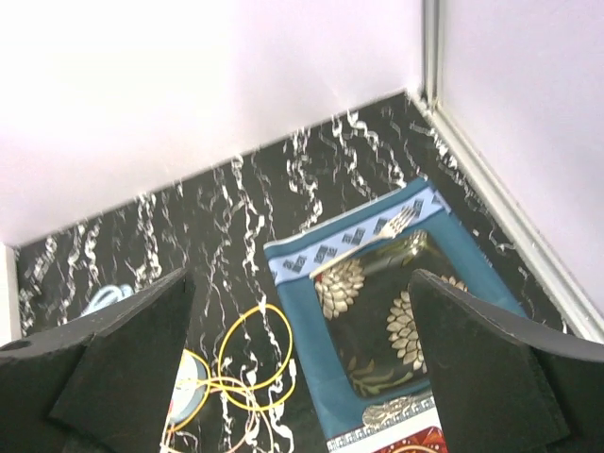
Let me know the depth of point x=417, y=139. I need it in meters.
Somewhere near 0.677 m.

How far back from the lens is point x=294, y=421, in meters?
Roughly 0.492 m.

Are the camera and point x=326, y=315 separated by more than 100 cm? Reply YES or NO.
NO

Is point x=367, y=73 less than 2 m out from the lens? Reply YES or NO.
YES

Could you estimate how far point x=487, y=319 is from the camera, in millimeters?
Looks like 92 mm.

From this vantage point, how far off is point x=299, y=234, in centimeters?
Around 64.0 cm.

